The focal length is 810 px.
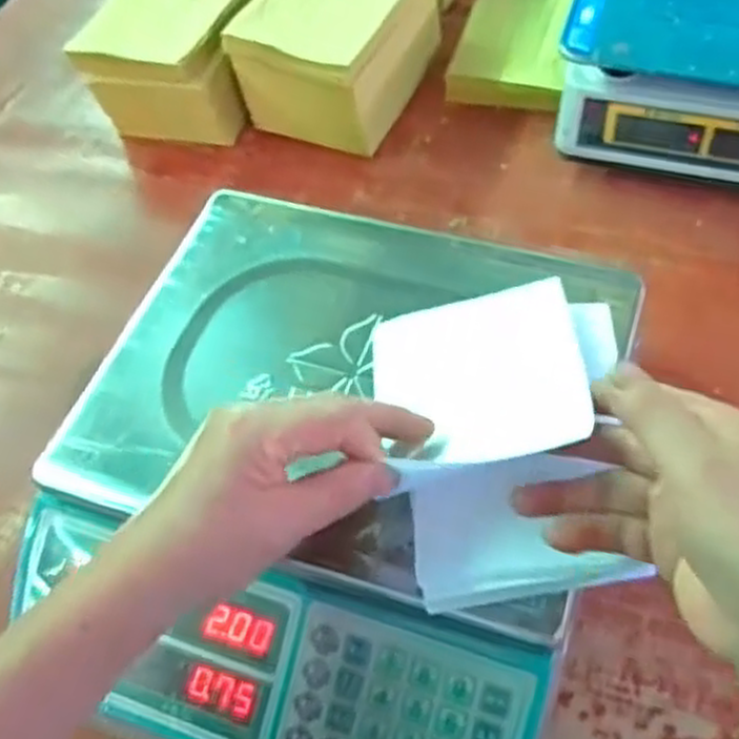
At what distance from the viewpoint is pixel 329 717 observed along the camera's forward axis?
42.2 cm

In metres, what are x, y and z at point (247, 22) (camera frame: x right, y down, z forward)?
(-0.102, -0.293, 0.680)

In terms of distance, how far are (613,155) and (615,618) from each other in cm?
35.8

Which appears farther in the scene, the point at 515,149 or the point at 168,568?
the point at 515,149

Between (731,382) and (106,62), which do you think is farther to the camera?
(106,62)

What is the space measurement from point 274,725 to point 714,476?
26.3 centimetres

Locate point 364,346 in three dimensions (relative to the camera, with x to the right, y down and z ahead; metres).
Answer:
(-0.003, -0.014, 0.480)

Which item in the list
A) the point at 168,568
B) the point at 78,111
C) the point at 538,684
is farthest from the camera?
the point at 78,111

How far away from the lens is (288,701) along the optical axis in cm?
42.9

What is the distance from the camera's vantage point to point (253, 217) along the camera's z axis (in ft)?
1.781

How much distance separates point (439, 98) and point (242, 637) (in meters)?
0.509

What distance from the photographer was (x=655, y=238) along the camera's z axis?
62.4cm

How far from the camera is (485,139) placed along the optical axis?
703 mm

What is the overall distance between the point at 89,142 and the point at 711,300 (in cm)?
58.5

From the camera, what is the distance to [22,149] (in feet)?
2.573

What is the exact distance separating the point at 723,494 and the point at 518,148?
0.464 meters

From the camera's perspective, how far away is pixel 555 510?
1.208 ft

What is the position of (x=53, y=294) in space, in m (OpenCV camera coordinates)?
(-0.262, -0.063, 0.696)

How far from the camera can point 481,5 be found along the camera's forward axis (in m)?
0.766

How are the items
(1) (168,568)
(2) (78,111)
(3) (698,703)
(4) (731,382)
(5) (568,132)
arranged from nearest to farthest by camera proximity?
(1) (168,568), (3) (698,703), (4) (731,382), (5) (568,132), (2) (78,111)

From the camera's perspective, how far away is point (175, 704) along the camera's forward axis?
450mm

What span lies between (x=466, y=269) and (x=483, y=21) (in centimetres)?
35.5

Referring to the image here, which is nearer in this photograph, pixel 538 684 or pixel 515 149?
pixel 538 684
